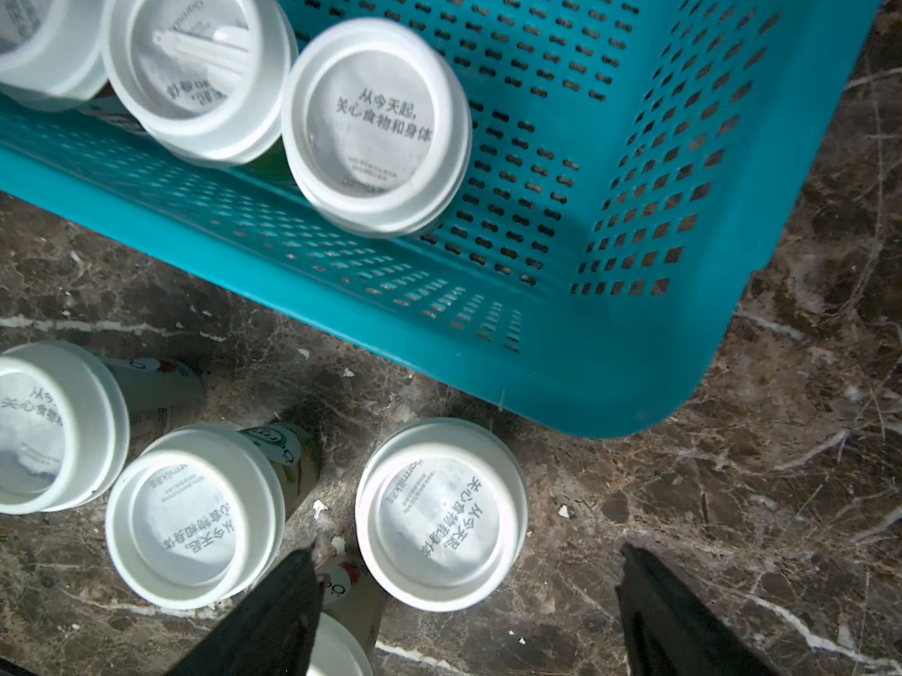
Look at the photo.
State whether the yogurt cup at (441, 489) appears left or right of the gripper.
Left.
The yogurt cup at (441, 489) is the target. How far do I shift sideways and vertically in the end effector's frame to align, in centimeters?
Left by 1.0 centimeters and down by 3.2 centimeters.
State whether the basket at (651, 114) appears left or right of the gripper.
Right.
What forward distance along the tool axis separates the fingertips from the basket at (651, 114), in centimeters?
~14.2 centimeters.
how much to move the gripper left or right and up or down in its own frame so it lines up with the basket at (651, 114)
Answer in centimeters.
Right by 8.6 centimeters and up by 10.0 centimeters.
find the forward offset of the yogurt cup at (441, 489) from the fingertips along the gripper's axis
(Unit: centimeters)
~5.4 centimeters.
